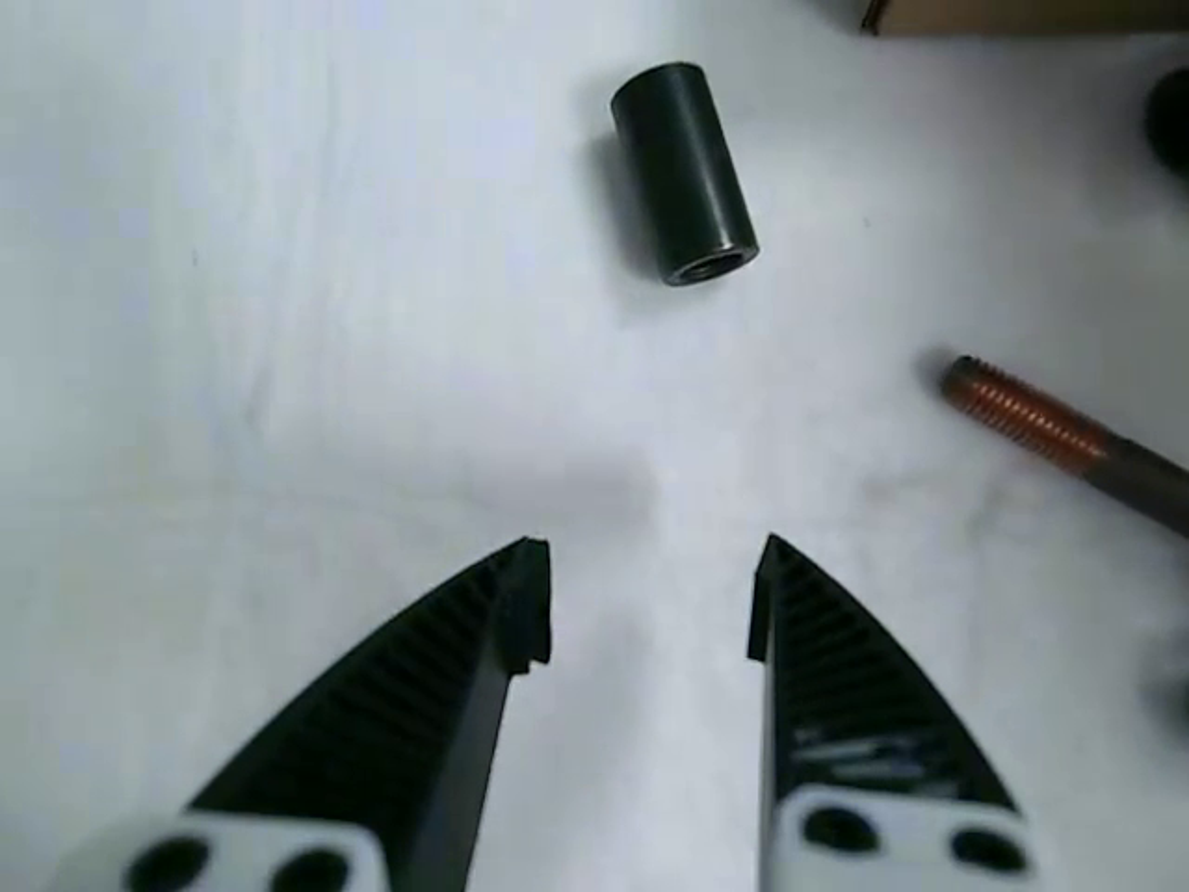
measured depth of the loose black sleeve seen at x=682, y=171: 15.2 centimetres
the loose black sleeve seen at x=682, y=171 real-world length: 4.0 centimetres
required jaw opening for the loose black sleeve seen at x=682, y=171: 1.9 centimetres
